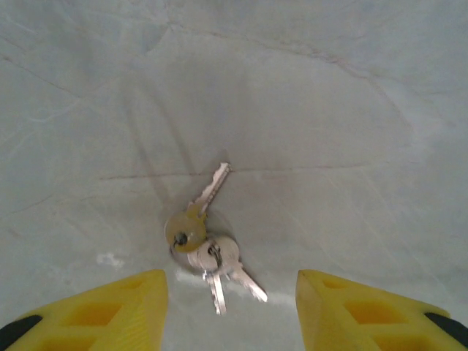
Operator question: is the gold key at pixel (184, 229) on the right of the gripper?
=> No.
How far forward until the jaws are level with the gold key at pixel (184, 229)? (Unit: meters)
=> 0.022 m in the pointing direction.
